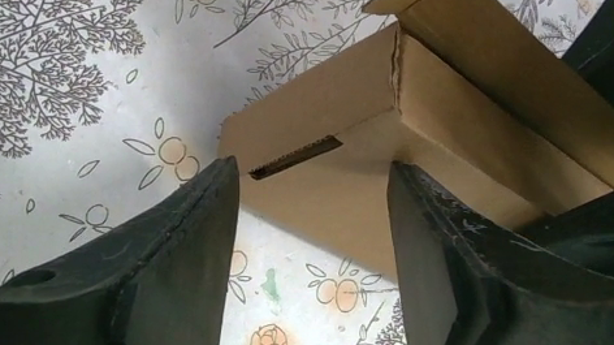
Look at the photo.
What is the distance that the fingertips are from the small brown kraft cardboard box located at (448, 96) (mm)?
Answer:
Approximately 41 mm.
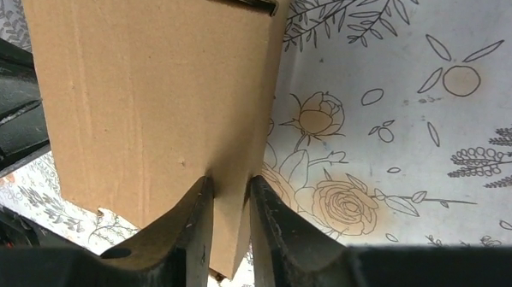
What is the distance that the fingertips are from the small brown kraft cardboard box located at (157, 26) (mm)?
Answer:
Approximately 66 mm.
